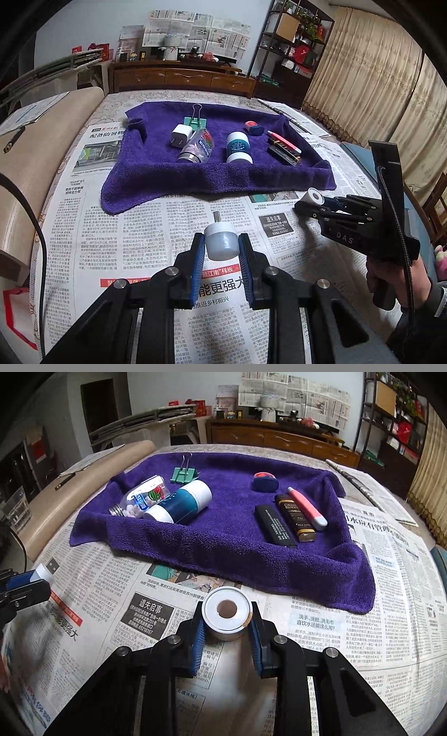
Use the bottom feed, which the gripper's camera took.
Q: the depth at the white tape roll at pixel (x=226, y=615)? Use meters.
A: 0.104 m
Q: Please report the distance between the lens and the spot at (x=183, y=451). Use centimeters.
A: 40.3 cm
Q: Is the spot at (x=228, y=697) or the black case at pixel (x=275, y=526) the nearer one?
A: the spot at (x=228, y=697)
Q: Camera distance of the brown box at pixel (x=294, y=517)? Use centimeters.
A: 17.5 cm
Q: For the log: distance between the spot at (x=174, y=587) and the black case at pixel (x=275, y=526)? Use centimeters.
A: 11.1 cm
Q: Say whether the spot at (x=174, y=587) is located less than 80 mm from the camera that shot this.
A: no
